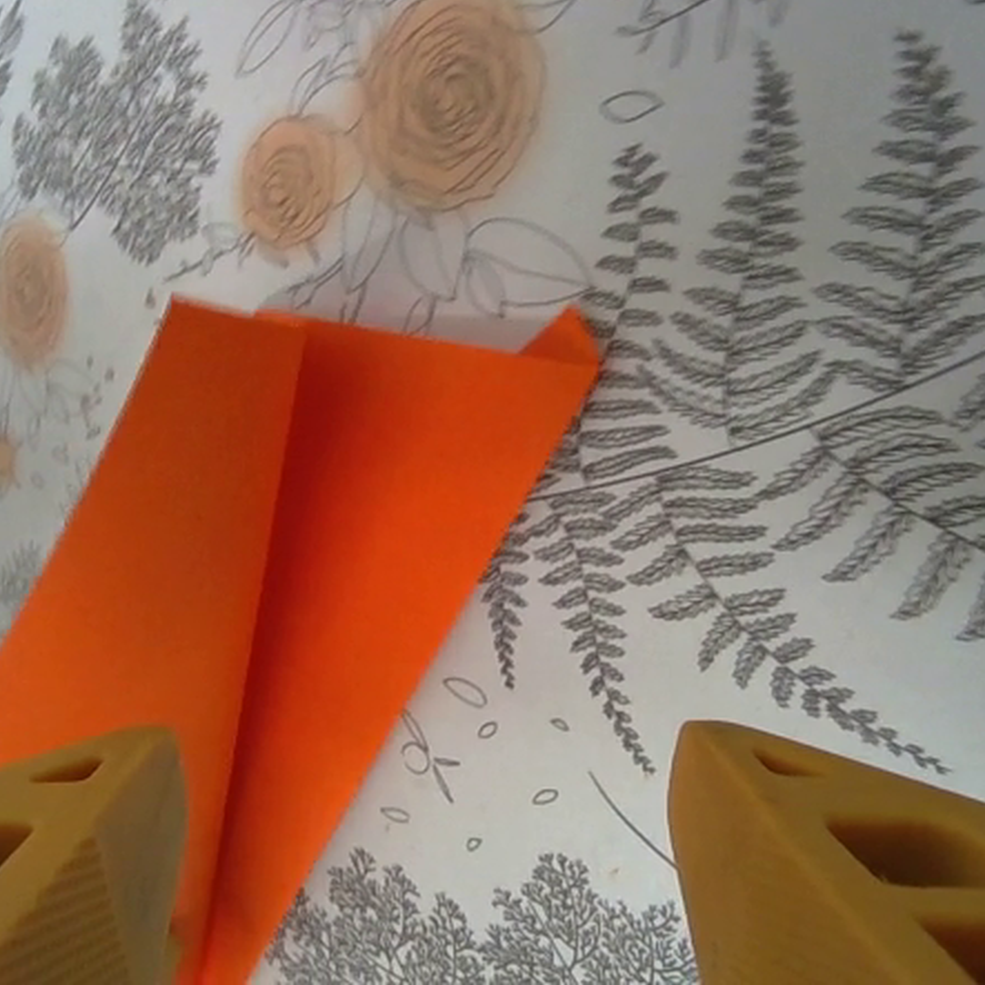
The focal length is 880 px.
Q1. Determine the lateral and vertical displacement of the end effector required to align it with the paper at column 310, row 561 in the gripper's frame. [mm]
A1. 23 mm to the left, 26 mm down

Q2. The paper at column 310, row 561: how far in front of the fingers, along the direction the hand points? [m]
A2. about 0.079 m

